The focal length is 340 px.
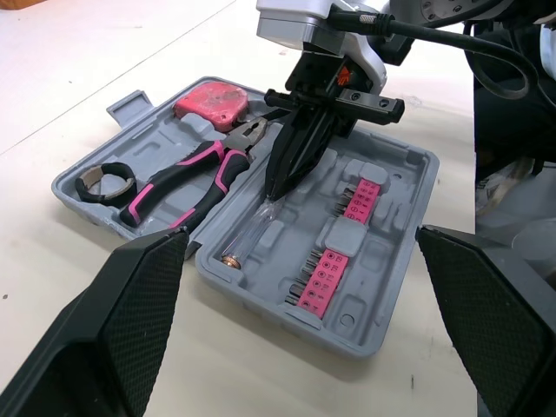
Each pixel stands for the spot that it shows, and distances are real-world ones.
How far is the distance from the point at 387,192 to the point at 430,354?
12.2 cm

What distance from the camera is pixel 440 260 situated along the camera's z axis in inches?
3.54

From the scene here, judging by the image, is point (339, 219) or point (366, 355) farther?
point (339, 219)

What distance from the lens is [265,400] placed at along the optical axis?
17.9cm

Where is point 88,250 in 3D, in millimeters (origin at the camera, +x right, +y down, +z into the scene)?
(-132, 27, 235)

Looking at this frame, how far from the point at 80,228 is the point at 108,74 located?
0.24 m

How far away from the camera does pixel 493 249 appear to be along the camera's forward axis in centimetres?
7.3

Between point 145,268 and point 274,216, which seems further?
point 274,216

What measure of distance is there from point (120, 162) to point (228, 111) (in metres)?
0.11

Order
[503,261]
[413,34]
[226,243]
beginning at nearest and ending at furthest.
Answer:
[503,261] → [413,34] → [226,243]

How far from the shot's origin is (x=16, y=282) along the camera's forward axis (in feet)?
0.71

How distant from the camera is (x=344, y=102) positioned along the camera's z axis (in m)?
0.22

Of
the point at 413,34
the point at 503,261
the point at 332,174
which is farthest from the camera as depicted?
the point at 332,174

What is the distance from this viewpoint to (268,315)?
0.19m

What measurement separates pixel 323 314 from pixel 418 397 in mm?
65

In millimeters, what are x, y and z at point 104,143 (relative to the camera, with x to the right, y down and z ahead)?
(-141, -55, 275)

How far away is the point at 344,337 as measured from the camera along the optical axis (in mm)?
193

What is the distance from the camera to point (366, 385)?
0.608 ft

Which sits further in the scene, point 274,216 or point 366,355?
point 274,216

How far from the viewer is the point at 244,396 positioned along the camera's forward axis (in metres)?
0.18

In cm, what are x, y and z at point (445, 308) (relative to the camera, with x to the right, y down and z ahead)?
(4.3, 2.5, 8.7)

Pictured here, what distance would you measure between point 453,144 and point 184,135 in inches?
10.13
